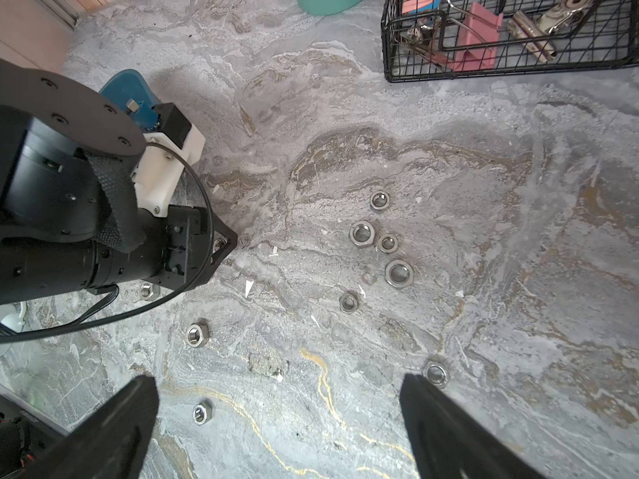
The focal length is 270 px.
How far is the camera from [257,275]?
0.995ft

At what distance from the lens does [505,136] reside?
27.1 centimetres

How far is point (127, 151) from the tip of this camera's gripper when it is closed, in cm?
13.2

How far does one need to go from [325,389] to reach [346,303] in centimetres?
7.9

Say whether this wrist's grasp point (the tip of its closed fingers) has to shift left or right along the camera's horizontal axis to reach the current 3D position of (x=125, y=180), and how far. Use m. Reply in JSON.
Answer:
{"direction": "left", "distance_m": 0.094}

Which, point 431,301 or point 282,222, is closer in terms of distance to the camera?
point 431,301

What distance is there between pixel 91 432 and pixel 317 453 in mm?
246

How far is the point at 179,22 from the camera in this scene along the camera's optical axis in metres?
0.433

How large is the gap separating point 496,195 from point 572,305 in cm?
9.5

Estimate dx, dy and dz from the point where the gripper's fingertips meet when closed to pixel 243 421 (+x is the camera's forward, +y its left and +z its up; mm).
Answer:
(180, 68, -129)

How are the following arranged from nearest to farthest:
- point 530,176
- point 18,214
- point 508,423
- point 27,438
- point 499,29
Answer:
point 18,214 → point 508,423 → point 530,176 → point 499,29 → point 27,438

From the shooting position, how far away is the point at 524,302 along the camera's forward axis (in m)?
0.243

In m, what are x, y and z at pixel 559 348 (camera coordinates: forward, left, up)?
(0.233, -0.178, -0.077)

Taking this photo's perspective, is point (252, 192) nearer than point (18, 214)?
No

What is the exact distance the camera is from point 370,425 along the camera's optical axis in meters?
0.250

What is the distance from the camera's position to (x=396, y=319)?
261 millimetres

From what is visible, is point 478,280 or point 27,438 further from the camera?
point 27,438

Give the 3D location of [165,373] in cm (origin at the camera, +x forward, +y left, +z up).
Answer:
(30.8, 19.1, -15.5)

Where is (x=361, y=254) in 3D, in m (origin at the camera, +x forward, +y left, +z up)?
(0.280, -0.039, -0.014)

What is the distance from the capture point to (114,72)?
46.1cm

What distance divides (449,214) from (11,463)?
0.606 meters

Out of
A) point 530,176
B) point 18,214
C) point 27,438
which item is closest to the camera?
point 18,214

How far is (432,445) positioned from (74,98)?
0.202m

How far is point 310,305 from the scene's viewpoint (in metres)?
0.282

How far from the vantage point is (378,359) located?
10.18 inches

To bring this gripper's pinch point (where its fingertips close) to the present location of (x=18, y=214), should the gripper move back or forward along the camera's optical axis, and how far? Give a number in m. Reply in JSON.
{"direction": "forward", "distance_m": 0.019}

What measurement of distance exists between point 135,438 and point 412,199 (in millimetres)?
267
